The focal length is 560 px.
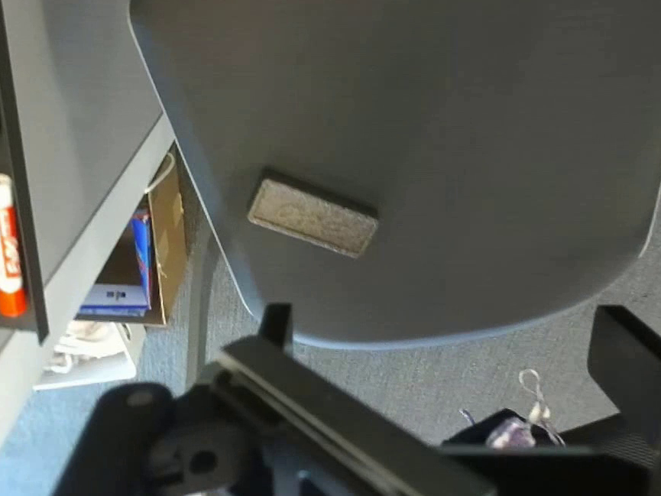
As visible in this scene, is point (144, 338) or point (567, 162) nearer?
point (567, 162)

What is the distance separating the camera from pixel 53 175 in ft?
2.151

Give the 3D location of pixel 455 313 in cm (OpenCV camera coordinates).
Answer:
(14.9, 7.9, 66.8)

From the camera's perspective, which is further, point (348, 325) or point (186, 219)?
point (186, 219)

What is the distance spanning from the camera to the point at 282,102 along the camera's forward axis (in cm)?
52.5

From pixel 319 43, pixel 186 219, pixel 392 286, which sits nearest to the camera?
pixel 319 43

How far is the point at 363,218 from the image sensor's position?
0.578 metres

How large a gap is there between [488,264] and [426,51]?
251 millimetres

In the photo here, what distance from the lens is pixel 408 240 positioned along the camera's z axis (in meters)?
0.610

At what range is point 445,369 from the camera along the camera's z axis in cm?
180.7

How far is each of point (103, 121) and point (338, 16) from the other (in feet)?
1.538

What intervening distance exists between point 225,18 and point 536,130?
1.034ft

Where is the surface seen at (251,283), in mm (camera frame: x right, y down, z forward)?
(-87, 40, 620)

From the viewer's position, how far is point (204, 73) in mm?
507

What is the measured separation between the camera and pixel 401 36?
1.650ft

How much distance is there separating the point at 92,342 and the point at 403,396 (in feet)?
3.259

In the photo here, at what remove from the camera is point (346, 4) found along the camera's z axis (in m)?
0.486

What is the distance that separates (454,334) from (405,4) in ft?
1.261

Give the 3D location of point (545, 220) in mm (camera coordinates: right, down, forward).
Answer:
(236, -30, 610)

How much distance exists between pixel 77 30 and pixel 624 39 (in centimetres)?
60.1

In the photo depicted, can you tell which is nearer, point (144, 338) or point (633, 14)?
point (633, 14)

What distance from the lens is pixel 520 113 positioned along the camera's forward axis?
546 millimetres

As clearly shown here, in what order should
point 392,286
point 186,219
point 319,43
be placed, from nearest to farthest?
point 319,43
point 392,286
point 186,219
